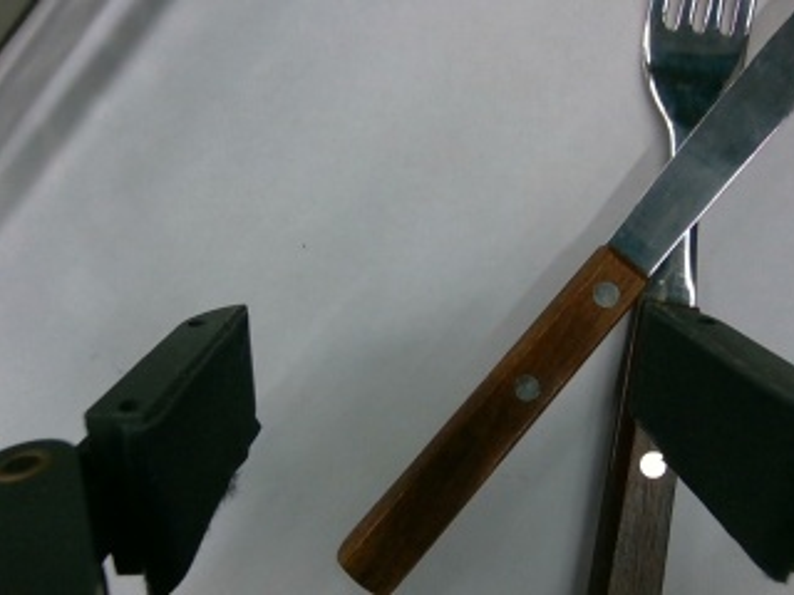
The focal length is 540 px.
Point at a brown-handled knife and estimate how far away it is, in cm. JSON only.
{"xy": [408, 519], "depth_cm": 12.6}
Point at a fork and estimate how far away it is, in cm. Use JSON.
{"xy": [695, 43], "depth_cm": 12.7}
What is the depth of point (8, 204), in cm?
13.6
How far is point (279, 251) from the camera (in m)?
0.134
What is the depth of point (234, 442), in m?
0.089
